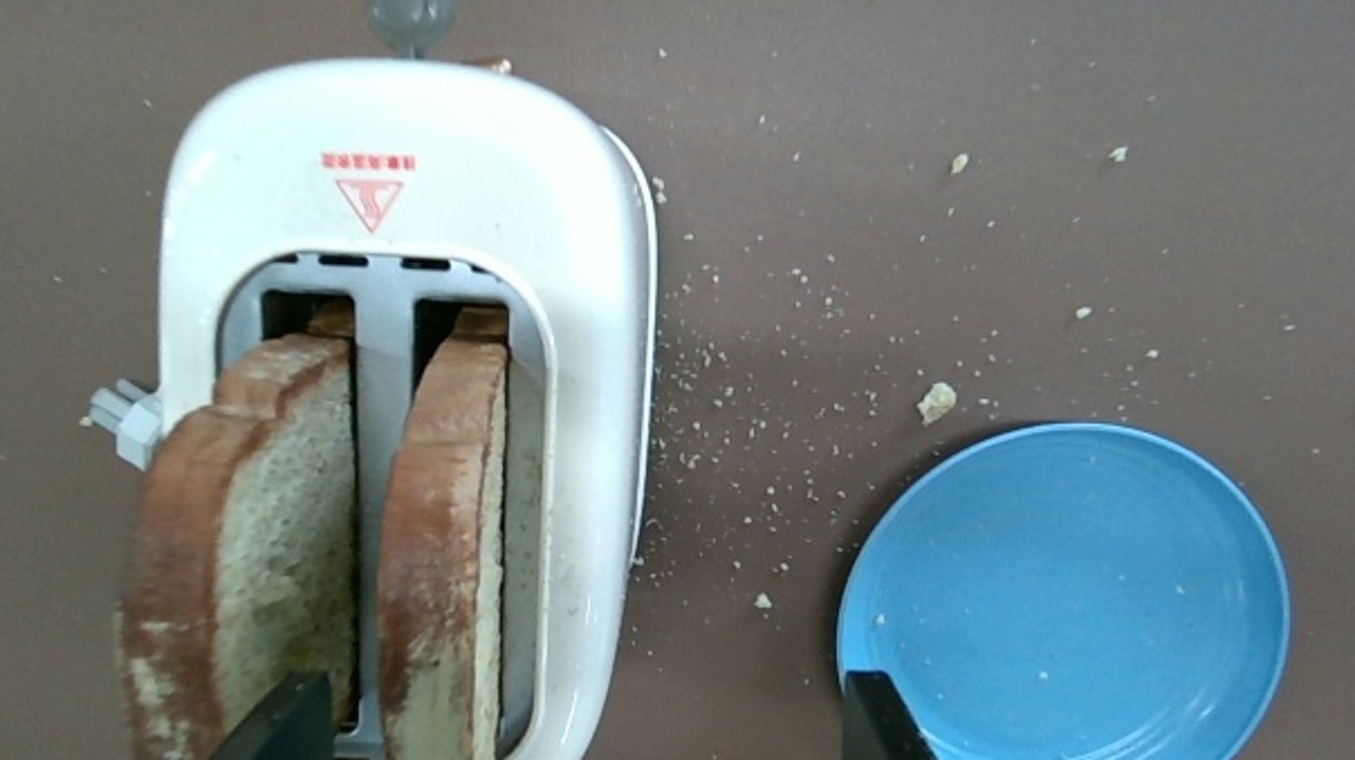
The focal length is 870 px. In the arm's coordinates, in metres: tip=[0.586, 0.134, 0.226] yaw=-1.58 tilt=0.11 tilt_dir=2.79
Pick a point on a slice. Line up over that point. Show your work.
Slice: pixel (241, 566)
Where the gripper would land: (620, 522)
Offset right in the picture ≈ -0.073 m
Offset up in the picture ≈ 0.019 m (measured in the arm's xy plane; from this camera angle, the point appears below the landing spot)
Picture right, in the arm's axes = (cos(yaw), sin(yaw)) = (cos(-1.58), sin(-1.58)) = (-0.009, -1.000)
Picture up, in the arm's axes = (-sin(yaw), cos(yaw)) = (1.000, -0.009)
Move = offset right × picture right + offset up × picture up = -0.073 × (-0.009, -1.000) + 0.019 × (1.000, -0.009) = (0.020, 0.073) m
Target = tip + move = (0.586, 0.134) + (0.020, 0.073) = (0.606, 0.207) m
Length of the move = √(0.020² + 0.073²) = 0.076 m
Lined up before the move (within 0.02 m)? 0.076 ≥ 0.02, so no
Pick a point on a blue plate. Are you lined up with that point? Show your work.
Blue plate: pixel (1068, 599)
Where the gripper would land: (620, 522)
Offset right in the picture ≈ 0.195 m
Offset up in the picture ≈ -0.096 m
Picture right, in the arm's axes = (cos(yaw), sin(yaw)) = (cos(-1.58), sin(-1.58)) = (-0.009, -1.000)
Picture up, in the arm's axes = (-sin(yaw), cos(yaw)) = (1.000, -0.009)
Move = offset right × picture right + offset up × picture up = 0.195 × (-0.009, -1.000) + (-0.096) × (1.000, -0.009) = (-0.098, -0.194) m
Target = tip + move = (0.586, 0.134) + (-0.098, -0.194) = (0.488, -0.060) m
Length of the move = √((-0.098)² + (-0.194)²) = 0.217 m
Lined up (within 0.02 m)? 0.217 ≥ 0.02, so no
